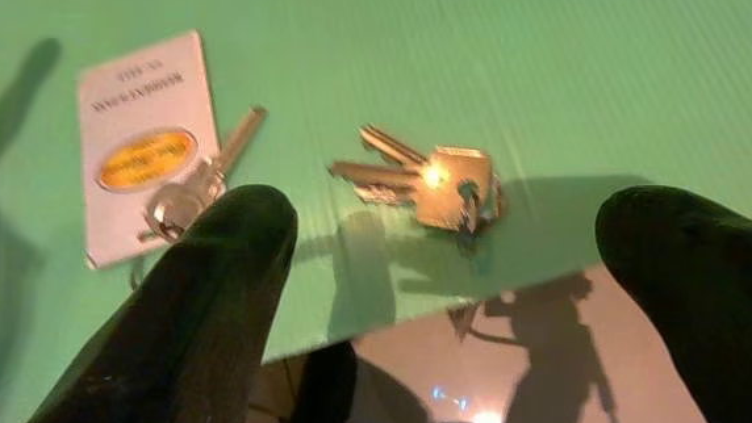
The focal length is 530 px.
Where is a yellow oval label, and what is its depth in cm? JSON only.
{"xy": [145, 147], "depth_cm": 19.3}
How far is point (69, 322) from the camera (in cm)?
17.9
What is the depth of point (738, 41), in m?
0.168
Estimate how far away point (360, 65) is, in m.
0.192
